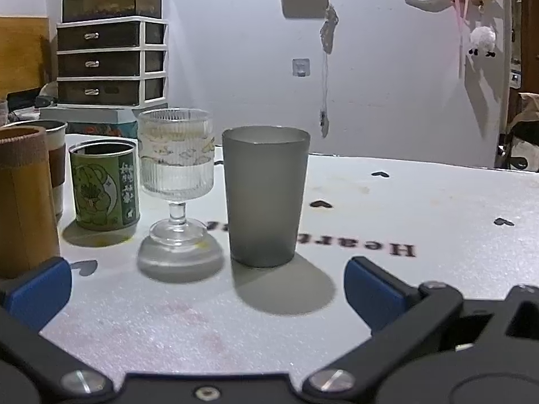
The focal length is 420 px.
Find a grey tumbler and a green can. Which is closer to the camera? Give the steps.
Grey tumbler: pixel (263, 157), depth ≈ 32.7 cm
Green can: pixel (105, 172), depth ≈ 41.3 cm
Compare the depths: 32.7 < 41.3
Answer: grey tumbler
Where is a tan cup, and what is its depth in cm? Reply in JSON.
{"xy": [7, 159], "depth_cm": 30.0}
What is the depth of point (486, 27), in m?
1.008
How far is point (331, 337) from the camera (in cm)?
25.7
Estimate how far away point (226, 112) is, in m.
1.410
